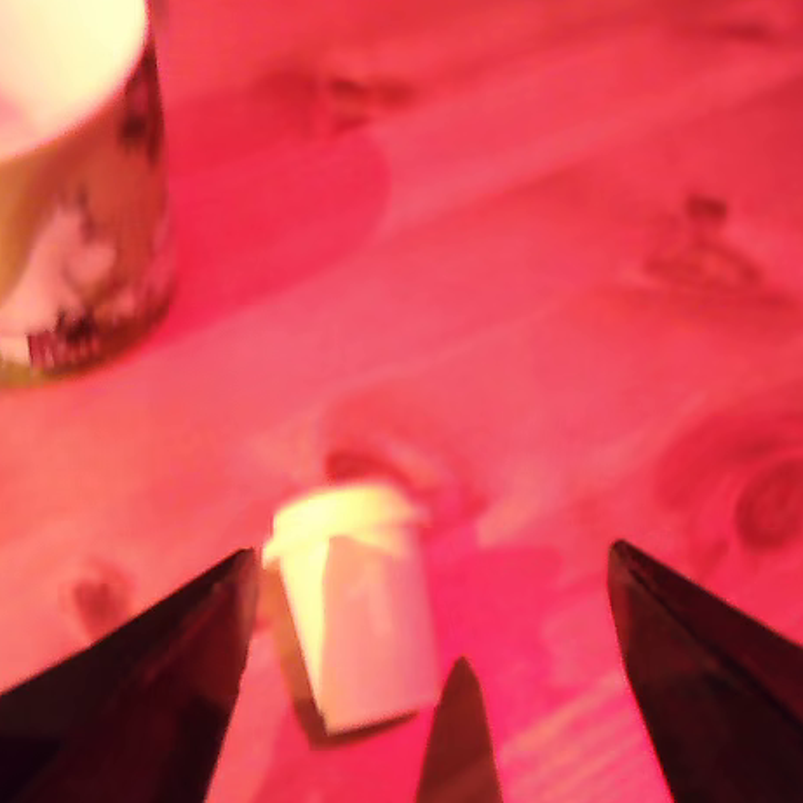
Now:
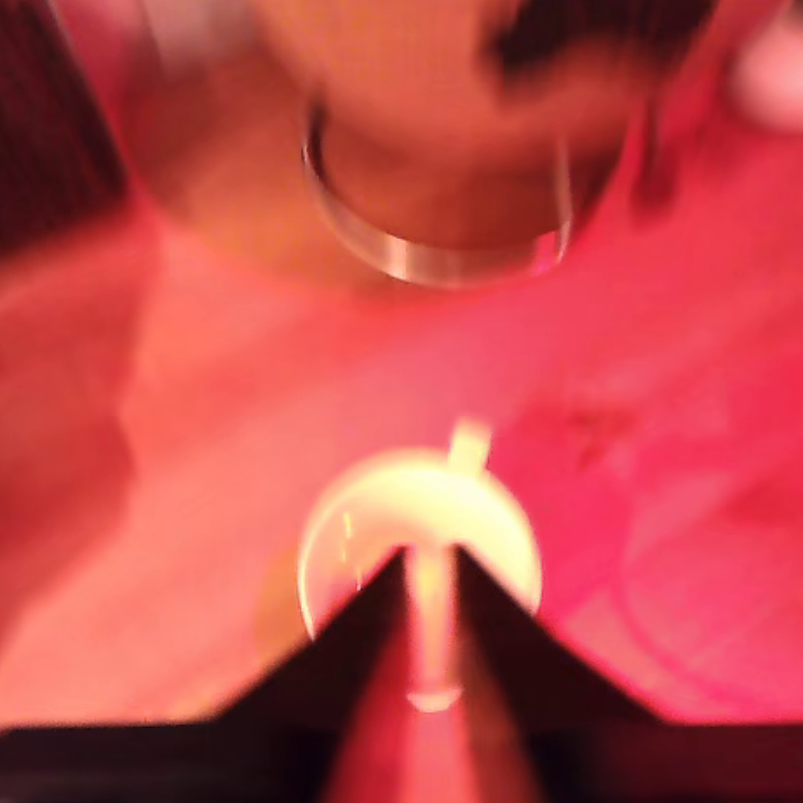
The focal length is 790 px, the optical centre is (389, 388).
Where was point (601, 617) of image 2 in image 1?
[329, 298]
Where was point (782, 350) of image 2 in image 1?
[606, 48]
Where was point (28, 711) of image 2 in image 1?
out of view
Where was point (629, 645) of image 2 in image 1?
[364, 331]
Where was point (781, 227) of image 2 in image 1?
out of view
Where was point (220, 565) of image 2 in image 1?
out of view
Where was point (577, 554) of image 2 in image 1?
[308, 229]
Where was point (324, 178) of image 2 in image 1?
out of view
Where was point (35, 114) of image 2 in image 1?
out of view
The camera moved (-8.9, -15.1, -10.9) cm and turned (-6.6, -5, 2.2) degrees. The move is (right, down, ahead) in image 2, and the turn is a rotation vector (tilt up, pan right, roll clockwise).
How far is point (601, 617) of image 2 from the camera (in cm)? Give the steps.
In image 1: (329, 298)
Lens distortion: small
Without the rotation = (329, 298) rotated by (6.6, 5, -2.2) degrees = (392, 206)
Shift in y = 206 - 617 = -411 px
Pixels from centre = 206 - 388 = -182 px
Depth = (focal length * move down - pixels from centre * move ahead) / shift = (790 * (-15.1) - (-182) * (-10.9)) / (-411) = (-11929 - 1983.8) / (-411) = -13912.8 / (-411) = 33.9 cm
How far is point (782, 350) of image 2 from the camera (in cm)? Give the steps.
In image 1: (606, 48)
Lens distortion: small
Without the rotation = (606, 48) rotated by (6.6, 5, -2.2) degrees = (682, -89)
Shift in y = -89 - 350 = -439 px
Pixels from centre = -89 - 388 = -477 px
Depth = (focal length * move down - pixels from centre * move ahead) / shift = (790 * (-15.1) - (-477) * (-10.9)) / (-439) = (-11929 - 5199.3) / (-439) = -17128.3 / (-439) = 39.0 cm
